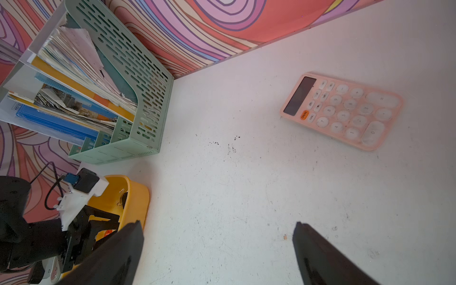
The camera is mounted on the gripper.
Is less or more of the mint-green file holder at (140,97) found on the photo's left half than on its right half?
Answer: more
If the gripper moves right in the camera's view, relative to the pink calculator at (342,111) is it heading toward it or away from it?
Answer: toward it
